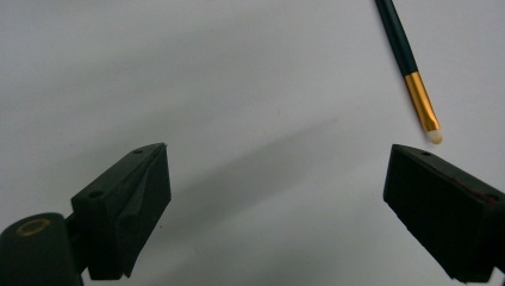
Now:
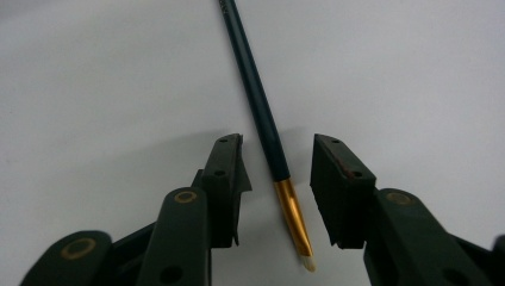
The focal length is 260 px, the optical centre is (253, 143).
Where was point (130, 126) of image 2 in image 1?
[305, 33]
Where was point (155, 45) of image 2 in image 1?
out of view
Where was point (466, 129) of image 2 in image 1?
out of view
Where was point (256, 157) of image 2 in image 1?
[389, 60]
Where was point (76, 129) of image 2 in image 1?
[270, 32]
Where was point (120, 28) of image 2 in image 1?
out of view
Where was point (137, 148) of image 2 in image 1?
[311, 48]
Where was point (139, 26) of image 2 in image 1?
out of view
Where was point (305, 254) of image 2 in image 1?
[431, 129]
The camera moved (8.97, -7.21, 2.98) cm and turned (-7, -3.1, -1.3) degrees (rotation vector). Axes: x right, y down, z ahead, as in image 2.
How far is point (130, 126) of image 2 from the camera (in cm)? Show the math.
Same point in image 1: (305, 33)
Lens distortion: small
Without the rotation = (305, 33) rotated by (7, 3.1, 1.3) degrees = (327, -7)
Disparity in x = 327 - 130 = 197 px
Pixels from centre = 327 - 253 = 74 px
Depth = (focal length * move right - pixels from centre * move ahead) / disparity = (260 * 8.97 - 74 * 2.98) / 197 = (2332.2 - 220.52) / 197 = 2111.68 / 197 = 10.7 cm
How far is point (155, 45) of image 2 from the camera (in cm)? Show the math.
Same point in image 1: out of view, so can't triangulate
Depth by eye ≈ 10.6 cm
